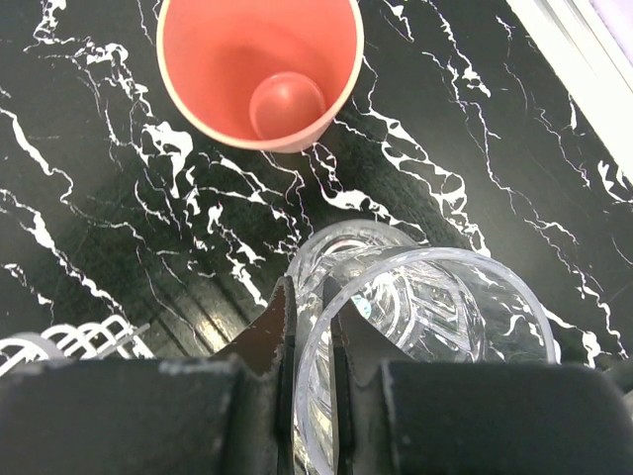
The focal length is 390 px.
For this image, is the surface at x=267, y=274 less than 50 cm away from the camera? yes
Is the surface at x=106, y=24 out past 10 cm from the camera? yes
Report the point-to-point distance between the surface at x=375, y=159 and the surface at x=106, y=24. Close to 22.2 cm.
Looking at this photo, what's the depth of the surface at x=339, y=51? 19.4 cm from the camera.
